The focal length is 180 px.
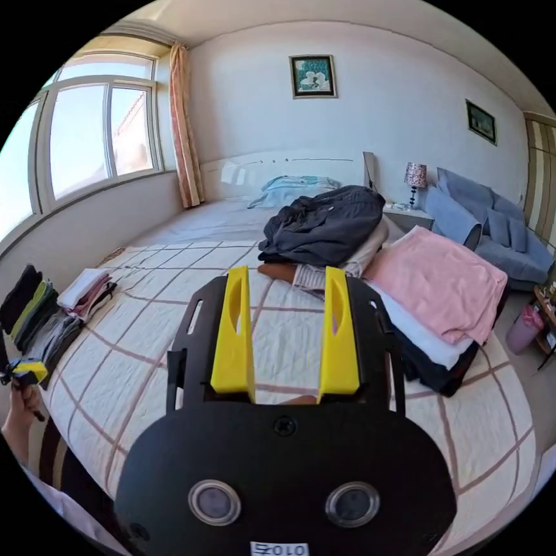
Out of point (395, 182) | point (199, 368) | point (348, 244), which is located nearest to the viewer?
point (199, 368)

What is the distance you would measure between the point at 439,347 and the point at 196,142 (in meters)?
2.63

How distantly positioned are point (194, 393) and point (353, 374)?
0.201 ft

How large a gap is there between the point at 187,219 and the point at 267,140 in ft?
3.92

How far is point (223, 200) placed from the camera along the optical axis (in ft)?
6.53

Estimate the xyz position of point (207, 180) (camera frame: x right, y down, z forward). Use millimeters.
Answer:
(-882, -1202, 1964)

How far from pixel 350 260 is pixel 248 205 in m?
1.39

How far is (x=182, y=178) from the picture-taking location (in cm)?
165.5

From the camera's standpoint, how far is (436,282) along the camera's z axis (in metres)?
0.24

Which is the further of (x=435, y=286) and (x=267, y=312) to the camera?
(x=267, y=312)

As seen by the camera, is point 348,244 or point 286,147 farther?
point 286,147

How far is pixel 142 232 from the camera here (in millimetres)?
1334

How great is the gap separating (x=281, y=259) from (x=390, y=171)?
1860mm

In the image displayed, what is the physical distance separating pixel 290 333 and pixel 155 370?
0.961 feet

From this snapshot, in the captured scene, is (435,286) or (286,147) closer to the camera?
(435,286)

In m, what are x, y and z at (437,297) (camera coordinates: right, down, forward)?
(0.268, 0.028, 0.227)

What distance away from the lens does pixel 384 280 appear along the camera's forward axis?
32.2cm

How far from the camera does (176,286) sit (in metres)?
0.56

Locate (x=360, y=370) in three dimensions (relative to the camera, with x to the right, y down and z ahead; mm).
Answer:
(32, 36, 59)

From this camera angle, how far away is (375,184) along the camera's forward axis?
1.59m

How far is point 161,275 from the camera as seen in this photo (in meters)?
0.63

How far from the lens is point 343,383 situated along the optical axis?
5.6cm

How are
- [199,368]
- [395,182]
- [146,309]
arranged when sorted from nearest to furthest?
[199,368]
[146,309]
[395,182]
